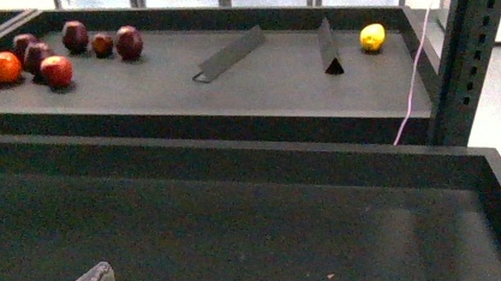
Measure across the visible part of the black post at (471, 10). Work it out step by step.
Real size ≈ 6.9 cm
Opposite edges: (450, 6), (500, 16)
Size in pixels = √((500 − 450)² + (16 − 6)²) = 51 px
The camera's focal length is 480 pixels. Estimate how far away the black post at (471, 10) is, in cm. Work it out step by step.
Distance = focal length × real size / size in pixels = 480 × 6.9 / 51 = 64.9 cm
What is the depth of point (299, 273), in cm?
64.9
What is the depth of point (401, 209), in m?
0.762
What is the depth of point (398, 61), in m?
1.223
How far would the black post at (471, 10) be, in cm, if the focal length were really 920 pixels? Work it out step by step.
Distance = focal length × real size / size in pixels = 920 × 6.9 / 51 = 124.5 cm
